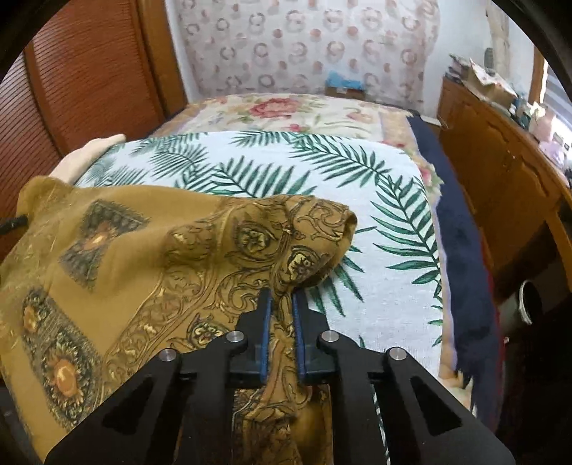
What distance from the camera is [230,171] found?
20.8 cm

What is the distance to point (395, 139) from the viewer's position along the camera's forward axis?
0.75 meters

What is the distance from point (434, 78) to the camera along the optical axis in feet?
3.72

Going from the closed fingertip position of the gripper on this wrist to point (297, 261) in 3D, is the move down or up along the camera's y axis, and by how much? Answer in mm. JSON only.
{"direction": "up", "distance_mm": 24}

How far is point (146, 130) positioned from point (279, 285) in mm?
1374

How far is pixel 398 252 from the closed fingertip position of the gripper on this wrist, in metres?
0.09

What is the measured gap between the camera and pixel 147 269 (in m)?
0.14

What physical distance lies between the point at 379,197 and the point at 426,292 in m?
0.09

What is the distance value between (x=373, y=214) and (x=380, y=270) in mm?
48

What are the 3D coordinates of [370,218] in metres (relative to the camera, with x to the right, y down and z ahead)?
(0.069, -0.014, 0.156)

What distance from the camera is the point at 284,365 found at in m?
0.10

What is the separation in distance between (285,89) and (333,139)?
73.86 inches

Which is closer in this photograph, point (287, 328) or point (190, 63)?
point (287, 328)

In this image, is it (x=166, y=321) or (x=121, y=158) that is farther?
(x=121, y=158)

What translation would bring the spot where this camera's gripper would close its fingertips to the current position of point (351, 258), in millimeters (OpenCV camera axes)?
(45, -23, 8)

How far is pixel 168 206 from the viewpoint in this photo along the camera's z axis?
175mm

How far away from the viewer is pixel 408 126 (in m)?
0.85

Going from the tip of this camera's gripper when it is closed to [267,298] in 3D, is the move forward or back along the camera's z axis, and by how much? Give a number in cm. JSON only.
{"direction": "back", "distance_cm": 2.4}

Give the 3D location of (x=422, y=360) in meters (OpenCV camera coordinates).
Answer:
(0.082, 0.071, 0.092)

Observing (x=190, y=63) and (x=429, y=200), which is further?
(x=190, y=63)

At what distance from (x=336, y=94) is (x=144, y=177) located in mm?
1678

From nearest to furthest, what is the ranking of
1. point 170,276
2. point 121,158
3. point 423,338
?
point 423,338, point 170,276, point 121,158

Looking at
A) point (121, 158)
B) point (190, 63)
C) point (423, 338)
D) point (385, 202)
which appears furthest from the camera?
point (190, 63)

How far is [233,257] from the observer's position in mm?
129

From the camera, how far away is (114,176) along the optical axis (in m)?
0.25

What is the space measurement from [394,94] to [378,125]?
103.5 centimetres

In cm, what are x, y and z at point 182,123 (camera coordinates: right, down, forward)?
(-50.9, -59.2, 96.5)
